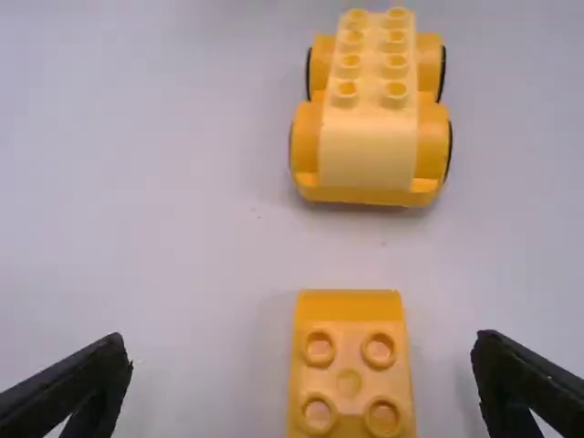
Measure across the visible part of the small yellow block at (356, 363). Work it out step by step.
Real span: about 3.2 cm
Edge pixels: (290, 363), (408, 363)
Span in pixels = 408 - 290 = 118 px
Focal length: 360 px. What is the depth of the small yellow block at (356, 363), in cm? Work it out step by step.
Distance = focal length * real span / span in pixels = 360 * 3.2 / 118 = 9.8 cm
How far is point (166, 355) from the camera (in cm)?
12.4
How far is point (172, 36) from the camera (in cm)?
24.4
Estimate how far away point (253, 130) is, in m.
0.18
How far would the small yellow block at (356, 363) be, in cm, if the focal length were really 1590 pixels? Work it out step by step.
Distance = focal length * real span / span in pixels = 1590 * 3.2 / 118 = 43.1 cm
